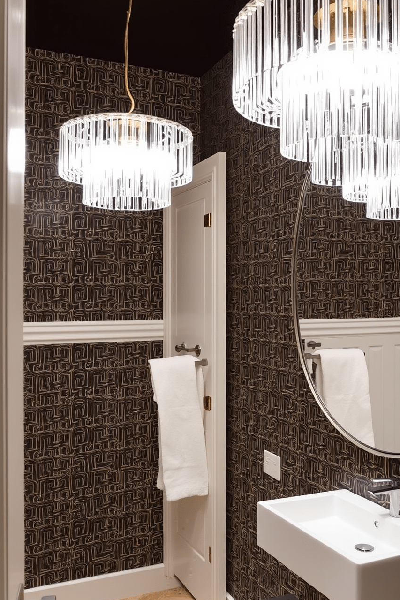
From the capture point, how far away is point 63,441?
9.66ft

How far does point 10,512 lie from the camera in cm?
70

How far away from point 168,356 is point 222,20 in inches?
68.2

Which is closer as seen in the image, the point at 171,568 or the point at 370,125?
the point at 370,125

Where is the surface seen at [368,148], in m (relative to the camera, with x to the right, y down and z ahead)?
(0.39, -0.35, 1.29)

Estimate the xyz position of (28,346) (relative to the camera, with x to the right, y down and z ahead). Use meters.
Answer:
(-0.87, 0.24, 2.86)

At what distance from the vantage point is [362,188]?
5.78ft

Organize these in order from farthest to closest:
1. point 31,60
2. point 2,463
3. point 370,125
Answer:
1. point 31,60
2. point 370,125
3. point 2,463

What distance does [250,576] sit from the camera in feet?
8.61

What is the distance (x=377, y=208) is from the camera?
1.77 meters

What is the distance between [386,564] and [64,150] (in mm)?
1680

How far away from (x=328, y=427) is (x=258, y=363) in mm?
554

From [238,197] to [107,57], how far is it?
3.48ft

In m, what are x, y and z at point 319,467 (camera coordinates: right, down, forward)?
(0.46, 0.64, 2.15)

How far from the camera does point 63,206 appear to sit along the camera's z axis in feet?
9.58

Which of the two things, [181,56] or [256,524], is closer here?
[256,524]

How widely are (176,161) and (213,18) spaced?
90cm

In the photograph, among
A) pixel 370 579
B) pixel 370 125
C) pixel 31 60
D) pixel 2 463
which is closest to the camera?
pixel 2 463

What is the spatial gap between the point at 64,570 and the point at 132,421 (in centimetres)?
82

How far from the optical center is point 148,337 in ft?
10.2

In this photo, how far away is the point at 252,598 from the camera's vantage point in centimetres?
261

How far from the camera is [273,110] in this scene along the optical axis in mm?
1271

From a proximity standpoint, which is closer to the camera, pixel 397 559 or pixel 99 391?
pixel 397 559
